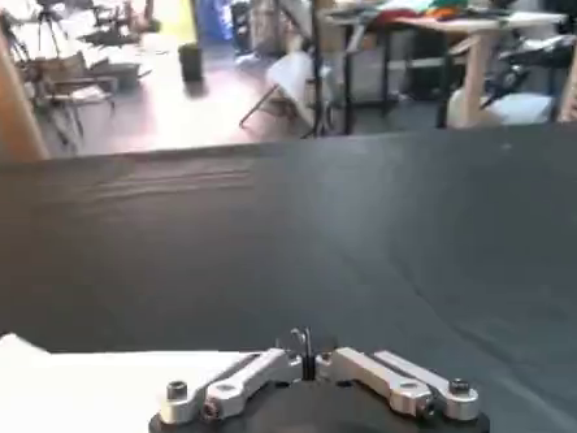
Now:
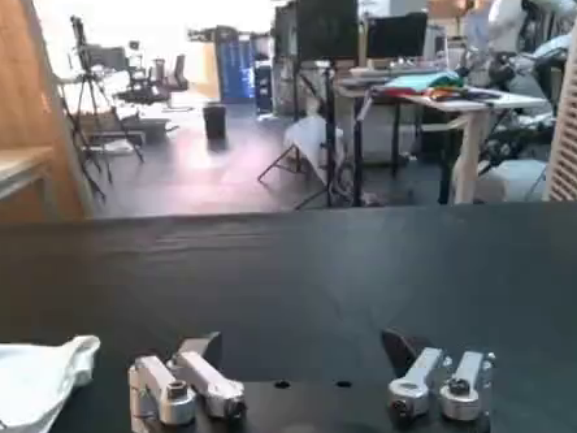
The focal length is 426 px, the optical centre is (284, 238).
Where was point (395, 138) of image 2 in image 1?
[385, 76]
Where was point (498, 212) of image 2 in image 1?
[557, 132]
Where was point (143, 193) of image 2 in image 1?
[117, 143]
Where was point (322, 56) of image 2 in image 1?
out of view
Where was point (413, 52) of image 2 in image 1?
out of view
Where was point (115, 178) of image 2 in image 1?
[86, 129]
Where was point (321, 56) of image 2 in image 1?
out of view
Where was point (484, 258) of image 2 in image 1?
[561, 189]
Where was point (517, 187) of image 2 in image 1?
[516, 124]
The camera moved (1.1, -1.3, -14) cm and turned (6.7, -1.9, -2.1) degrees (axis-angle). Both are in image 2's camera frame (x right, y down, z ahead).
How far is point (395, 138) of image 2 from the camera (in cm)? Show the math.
In image 1: (385, 76)
Lens distortion: small
Corrected for the turn = (385, 76) rotated by (-6.7, 1.9, 2.1) degrees = (401, 134)
Parallax in x = 401 - 395 = 6 px, too small to triangulate
Depth by eye ~ 353.6 cm
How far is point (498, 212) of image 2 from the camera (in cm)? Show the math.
In image 1: (557, 132)
Lens distortion: small
Corrected for the turn = (557, 132) rotated by (-6.7, 1.9, 2.1) degrees = (574, 192)
Parallax in x = 574 - 498 = 76 px
Pixels from centre = 574 - 284 = 290 px
Depth = (focal length * move right - pixels from centre * move ahead) / parallax = (426 * 1.1 - 290 * (-14)) / 76 = (468.6 - (-4060)) / 76 = 4528.6 / 76 = 59.6 cm
